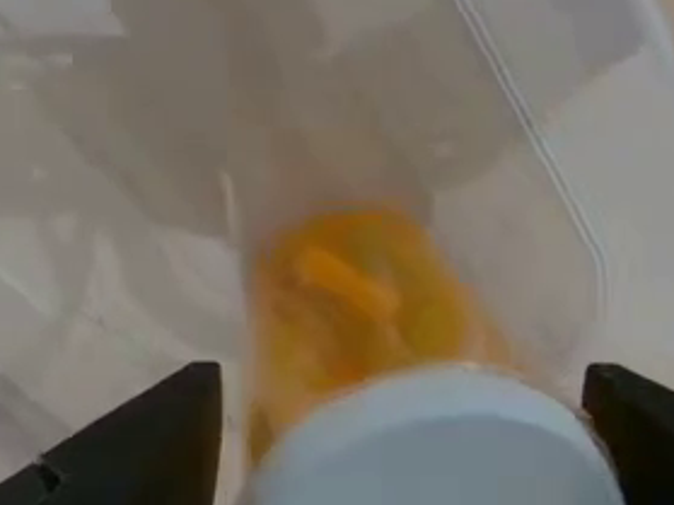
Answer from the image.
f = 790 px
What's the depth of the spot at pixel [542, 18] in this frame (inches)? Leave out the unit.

5.4

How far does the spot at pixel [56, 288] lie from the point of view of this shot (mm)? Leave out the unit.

143

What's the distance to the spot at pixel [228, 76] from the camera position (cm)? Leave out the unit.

13.3

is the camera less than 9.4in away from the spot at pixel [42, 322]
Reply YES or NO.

YES.

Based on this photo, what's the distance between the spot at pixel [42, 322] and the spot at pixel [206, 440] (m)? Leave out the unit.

0.065

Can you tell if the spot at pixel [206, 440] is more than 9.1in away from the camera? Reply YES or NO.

NO.

